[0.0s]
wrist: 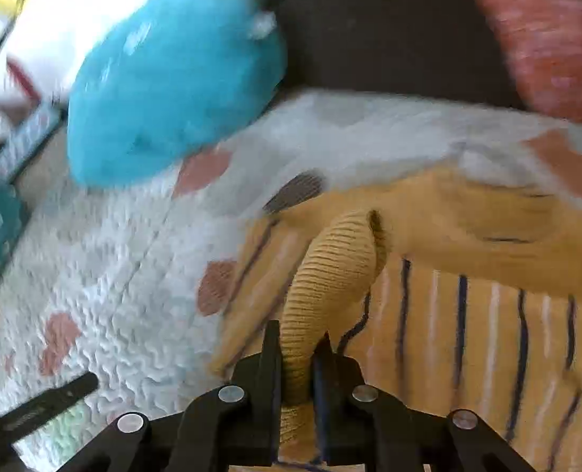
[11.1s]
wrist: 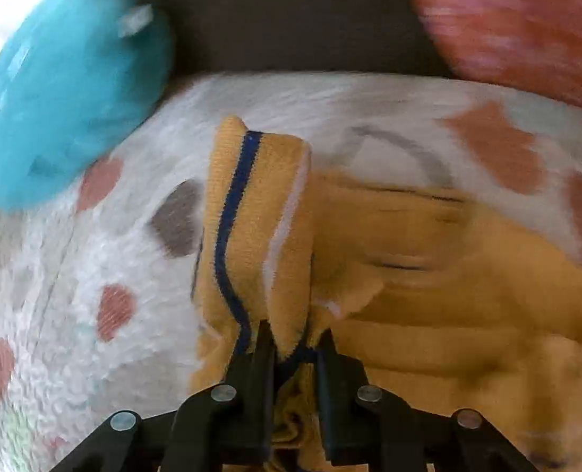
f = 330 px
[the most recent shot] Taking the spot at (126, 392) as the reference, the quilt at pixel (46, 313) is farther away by 6.9 centimetres.
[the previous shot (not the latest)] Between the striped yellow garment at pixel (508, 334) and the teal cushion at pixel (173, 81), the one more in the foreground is the striped yellow garment.
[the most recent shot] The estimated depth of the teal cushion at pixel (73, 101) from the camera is 30.1 centimetres.
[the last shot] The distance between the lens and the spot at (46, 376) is 28.8 centimetres.
